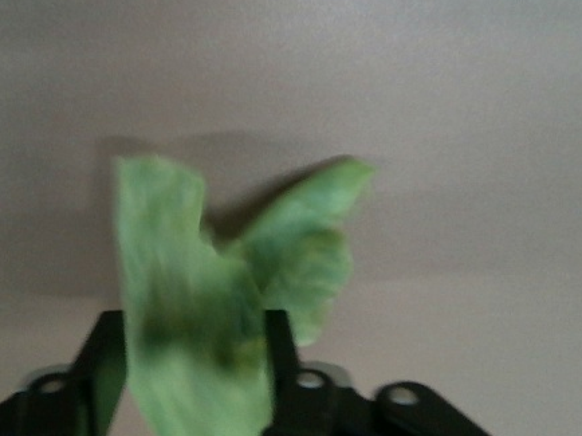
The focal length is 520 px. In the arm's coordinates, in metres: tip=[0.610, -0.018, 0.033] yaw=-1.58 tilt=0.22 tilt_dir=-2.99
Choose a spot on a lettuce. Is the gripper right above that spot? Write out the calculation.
Lettuce: at (211, 291)
Going straight down, the gripper lands at: (194, 334)
Offset right in the image ~ 0.006 m
Offset up in the image ~ 0.017 m
Image right, in the arm's axes = (cos(yaw), sin(yaw)) = (cos(-1.58), sin(-1.58)) = (-0.009, -1.000)
Image up, in the arm's axes = (-sin(yaw), cos(yaw)) = (1.000, -0.009)
Move = offset right * image right + offset up * image up = 0.006 * (-0.009, -1.000) + 0.017 * (1.000, -0.009) = (0.017, -0.006) m
Goal = tip + move = (0.610, -0.018) + (0.017, -0.006) = (0.627, -0.024) m
Distance to move = sqrt(0.017**2 + (-0.006)**2) = 0.018 m
Lined up (within 0.02 m)? 0.018 < 0.02, so yes
